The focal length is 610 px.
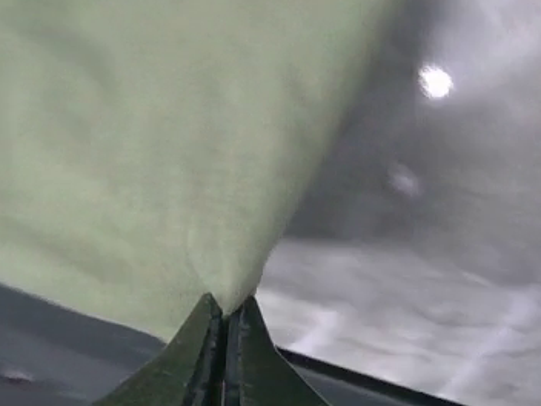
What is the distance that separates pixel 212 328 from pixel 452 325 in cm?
9.2

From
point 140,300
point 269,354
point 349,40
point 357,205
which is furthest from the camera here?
point 140,300

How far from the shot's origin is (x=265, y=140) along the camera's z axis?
17.0 centimetres

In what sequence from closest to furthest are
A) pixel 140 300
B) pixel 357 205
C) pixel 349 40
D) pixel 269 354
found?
1. pixel 269 354
2. pixel 349 40
3. pixel 357 205
4. pixel 140 300

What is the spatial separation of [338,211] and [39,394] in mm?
211

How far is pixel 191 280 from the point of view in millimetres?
191

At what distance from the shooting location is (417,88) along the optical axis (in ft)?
0.524

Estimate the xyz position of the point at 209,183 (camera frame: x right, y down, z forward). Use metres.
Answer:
(-0.018, -0.006, 0.183)

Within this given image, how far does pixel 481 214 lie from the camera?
0.164 meters

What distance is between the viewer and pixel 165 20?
179 mm

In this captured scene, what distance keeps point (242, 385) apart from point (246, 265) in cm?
6.9

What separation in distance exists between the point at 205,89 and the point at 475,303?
0.100 metres

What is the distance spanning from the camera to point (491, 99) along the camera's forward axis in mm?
152

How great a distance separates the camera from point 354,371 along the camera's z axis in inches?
8.08

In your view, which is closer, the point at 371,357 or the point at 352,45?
the point at 352,45

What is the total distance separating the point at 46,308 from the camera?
0.275 m

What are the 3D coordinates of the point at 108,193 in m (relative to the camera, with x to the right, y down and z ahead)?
(-0.055, -0.003, 0.202)

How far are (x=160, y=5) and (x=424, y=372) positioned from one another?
13.9cm

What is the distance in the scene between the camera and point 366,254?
0.186 metres

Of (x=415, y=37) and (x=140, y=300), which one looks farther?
(x=140, y=300)

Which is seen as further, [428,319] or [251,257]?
[428,319]

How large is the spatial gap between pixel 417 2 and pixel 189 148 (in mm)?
77

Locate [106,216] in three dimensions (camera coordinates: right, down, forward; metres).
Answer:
(-0.056, 0.005, 0.204)
